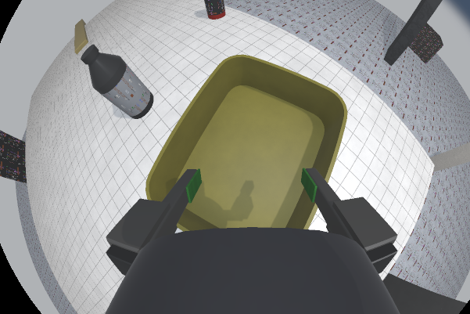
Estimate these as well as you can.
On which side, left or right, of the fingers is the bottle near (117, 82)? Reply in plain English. The bottle near (117, 82) is positioned to the gripper's left.
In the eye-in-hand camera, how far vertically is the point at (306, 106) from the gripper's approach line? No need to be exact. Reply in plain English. For the arm to point straight at the point at (306, 106), its up/down shift in the gripper's own frame is 4 cm up.
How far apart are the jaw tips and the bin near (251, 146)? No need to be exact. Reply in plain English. Right now, the bin near (251, 146) is 15 cm from the gripper tips.
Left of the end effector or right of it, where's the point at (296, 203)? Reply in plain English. To grasp the point at (296, 203), the jaws have to slide right.
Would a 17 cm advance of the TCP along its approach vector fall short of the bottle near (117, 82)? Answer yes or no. no
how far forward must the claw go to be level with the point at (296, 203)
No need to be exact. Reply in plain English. In the gripper's forward direction, the gap from the tips to the point at (296, 203) measures 9 cm.
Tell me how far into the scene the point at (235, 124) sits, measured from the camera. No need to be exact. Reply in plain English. The estimated depth of the point at (235, 124) from the camera is 28 cm.
